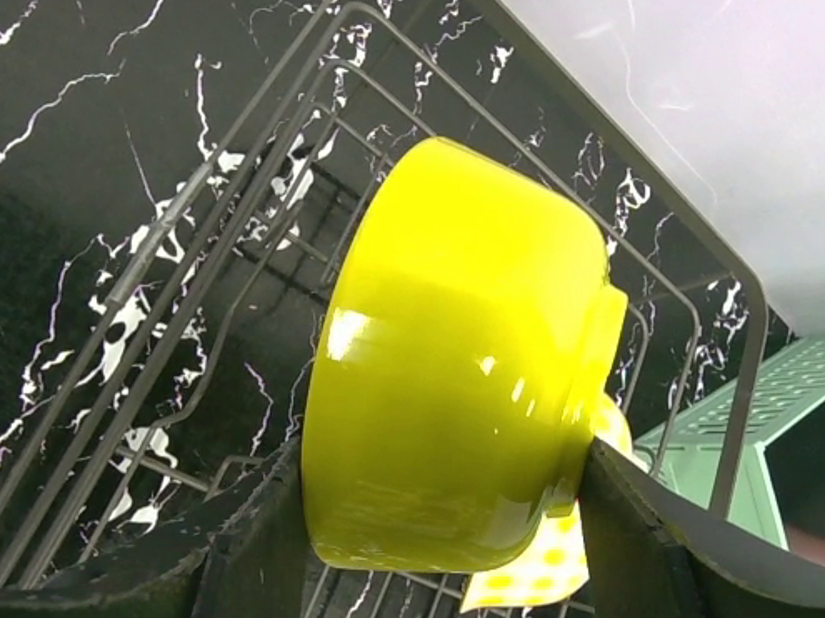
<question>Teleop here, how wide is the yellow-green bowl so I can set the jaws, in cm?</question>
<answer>Around 5.5 centimeters</answer>
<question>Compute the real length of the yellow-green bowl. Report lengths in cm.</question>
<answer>Around 8.8 centimeters</answer>
